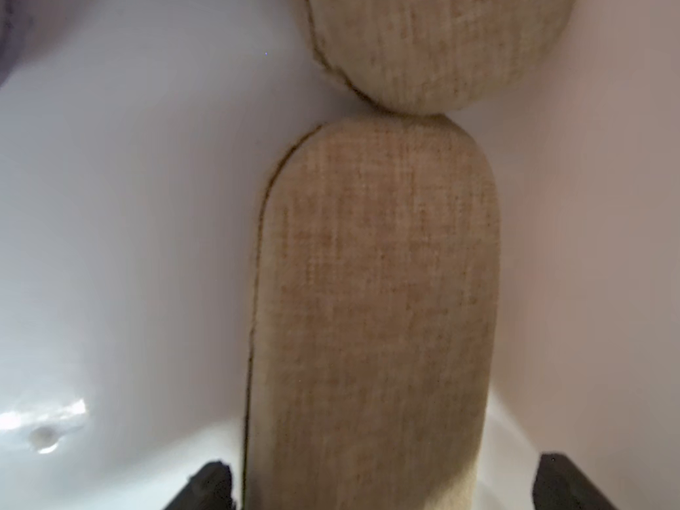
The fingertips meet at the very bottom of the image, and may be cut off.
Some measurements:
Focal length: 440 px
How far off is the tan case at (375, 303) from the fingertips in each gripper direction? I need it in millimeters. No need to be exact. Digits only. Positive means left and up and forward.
(1, 36, 16)
